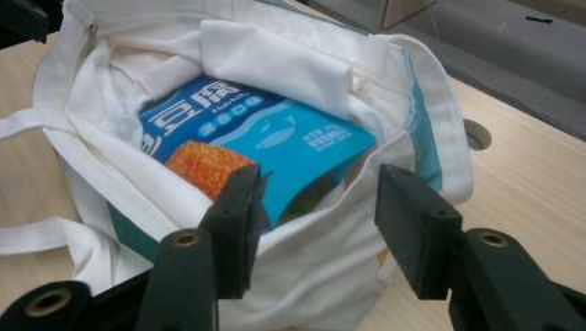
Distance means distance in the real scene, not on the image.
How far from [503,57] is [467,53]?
177 mm

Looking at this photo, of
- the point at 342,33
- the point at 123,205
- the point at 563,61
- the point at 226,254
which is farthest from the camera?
the point at 563,61

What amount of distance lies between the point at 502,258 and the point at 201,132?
0.207 metres

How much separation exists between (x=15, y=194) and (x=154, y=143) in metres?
0.171

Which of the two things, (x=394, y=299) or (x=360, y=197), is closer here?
(x=360, y=197)

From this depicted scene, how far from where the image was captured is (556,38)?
1.663 m

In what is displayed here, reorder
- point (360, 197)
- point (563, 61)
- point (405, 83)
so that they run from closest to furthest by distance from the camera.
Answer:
point (360, 197) → point (405, 83) → point (563, 61)

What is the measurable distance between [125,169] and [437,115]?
22.9 centimetres

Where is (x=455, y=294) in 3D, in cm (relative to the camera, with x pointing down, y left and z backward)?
(3.0, -3.8, -7.0)

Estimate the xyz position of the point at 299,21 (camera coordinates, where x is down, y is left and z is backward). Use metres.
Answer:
(-0.133, -0.006, -0.276)

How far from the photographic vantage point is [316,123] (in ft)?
0.733

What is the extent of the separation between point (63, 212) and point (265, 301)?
9.32 inches

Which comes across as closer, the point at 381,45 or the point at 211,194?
the point at 211,194

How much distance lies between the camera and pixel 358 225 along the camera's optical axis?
0.163m

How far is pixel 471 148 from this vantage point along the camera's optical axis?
34.5 cm

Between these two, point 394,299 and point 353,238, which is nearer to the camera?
point 353,238

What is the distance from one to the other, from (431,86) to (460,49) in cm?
169.1

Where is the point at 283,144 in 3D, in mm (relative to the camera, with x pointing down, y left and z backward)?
(-14, 7, -208)

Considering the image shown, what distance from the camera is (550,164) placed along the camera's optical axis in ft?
1.039

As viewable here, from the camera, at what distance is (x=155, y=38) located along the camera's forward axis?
29.4cm

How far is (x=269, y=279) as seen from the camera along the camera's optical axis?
6.01 inches

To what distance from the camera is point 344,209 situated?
14.9 cm

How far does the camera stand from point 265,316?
148 millimetres
